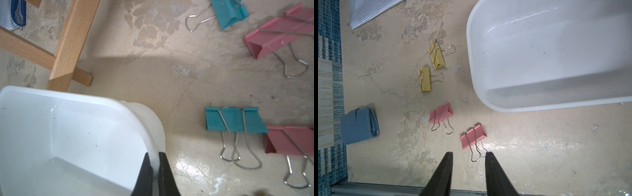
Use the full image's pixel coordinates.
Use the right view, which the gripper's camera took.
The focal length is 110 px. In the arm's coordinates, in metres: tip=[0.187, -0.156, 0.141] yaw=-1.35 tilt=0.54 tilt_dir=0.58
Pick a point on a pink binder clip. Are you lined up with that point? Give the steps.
Pink binder clip: at (473, 136)
Spot straight below the gripper: (483, 123)
Gap right in the image ≈ -0.018 m
Gap up in the image ≈ -0.023 m
Image right, in the arm's axes = (cos(yaw), sin(yaw)) = (cos(-1.35), sin(-1.35)) = (0.219, -0.976)
Image up, in the arm's axes = (-sin(yaw), cos(yaw)) = (0.976, 0.219)
Move = gap right * image right + gap up * image up = -0.018 * (0.219, -0.976) + (-0.023) * (0.976, 0.219) = (-0.026, 0.013) m
New position = tip + move = (0.187, -0.156) + (-0.026, 0.013) = (0.161, -0.143) m
Distance to move = sqrt((-0.026)^2 + 0.013^2) = 0.029 m
Lined up (within 0.02 m)? 0.029 >= 0.02, so no
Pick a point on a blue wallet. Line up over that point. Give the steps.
Blue wallet: at (359, 125)
Spot straight below the gripper: (483, 123)
Gap right in the image ≈ -0.310 m
Gap up in the image ≈ -0.016 m
Image right, in the arm's axes = (cos(yaw), sin(yaw)) = (cos(-1.35), sin(-1.35)) = (0.219, -0.976)
Image up, in the arm's axes = (-sin(yaw), cos(yaw)) = (0.976, 0.219)
Move = gap right * image right + gap up * image up = -0.310 * (0.219, -0.976) + (-0.016) * (0.976, 0.219) = (-0.084, 0.299) m
New position = tip + move = (0.187, -0.156) + (-0.084, 0.299) = (0.103, 0.143) m
Distance to move = sqrt((-0.084)^2 + 0.299^2) = 0.311 m
Lined up already (within 0.02 m)? 0.311 >= 0.02, so no
